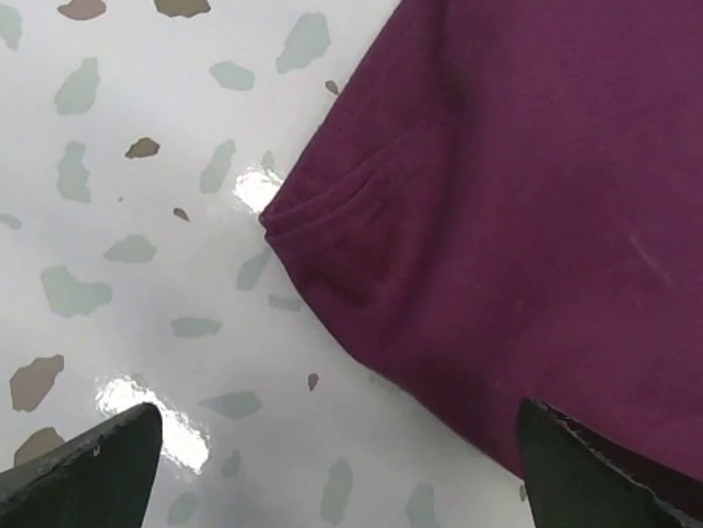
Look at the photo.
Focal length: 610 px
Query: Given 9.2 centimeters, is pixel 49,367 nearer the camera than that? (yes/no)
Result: No.
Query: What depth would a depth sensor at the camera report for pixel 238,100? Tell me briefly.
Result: 19.1 centimeters or so.
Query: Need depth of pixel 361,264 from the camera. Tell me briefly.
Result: 17.9 centimeters or so.
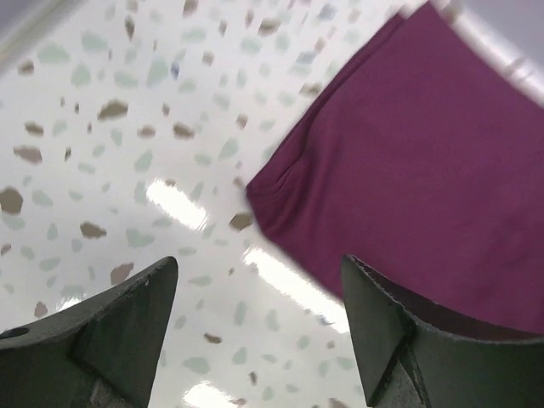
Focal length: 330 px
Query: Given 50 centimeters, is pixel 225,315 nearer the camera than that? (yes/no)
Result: Yes.
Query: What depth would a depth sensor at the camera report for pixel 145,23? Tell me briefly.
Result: 28.9 centimeters or so.
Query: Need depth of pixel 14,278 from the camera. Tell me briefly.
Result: 23.6 centimeters or so.
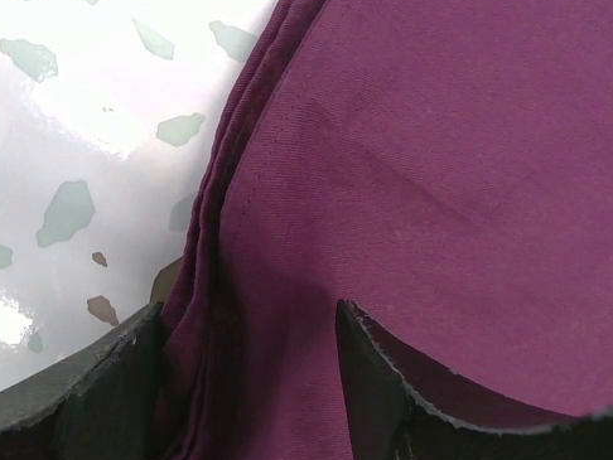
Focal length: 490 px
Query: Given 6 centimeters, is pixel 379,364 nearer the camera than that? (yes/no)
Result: No.
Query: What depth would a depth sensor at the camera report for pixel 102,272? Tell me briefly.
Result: 14.2 centimeters or so.
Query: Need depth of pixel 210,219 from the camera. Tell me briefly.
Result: 13.8 centimeters or so.
